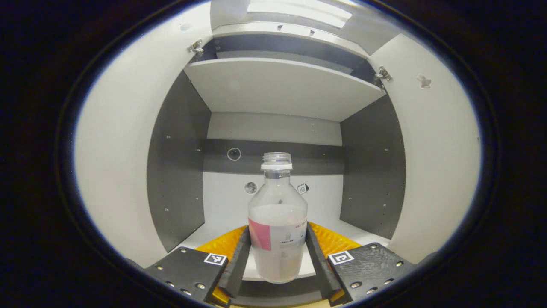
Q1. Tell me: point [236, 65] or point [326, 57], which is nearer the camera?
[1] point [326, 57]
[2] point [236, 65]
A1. 2

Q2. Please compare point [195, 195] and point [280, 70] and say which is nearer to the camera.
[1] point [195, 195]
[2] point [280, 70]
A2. 2

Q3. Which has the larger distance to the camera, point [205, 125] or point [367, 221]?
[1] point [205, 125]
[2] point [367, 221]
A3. 1

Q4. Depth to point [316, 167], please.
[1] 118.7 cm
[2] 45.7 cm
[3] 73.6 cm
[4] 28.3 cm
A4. 2

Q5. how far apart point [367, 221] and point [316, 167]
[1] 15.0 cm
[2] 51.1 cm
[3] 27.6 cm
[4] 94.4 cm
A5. 3

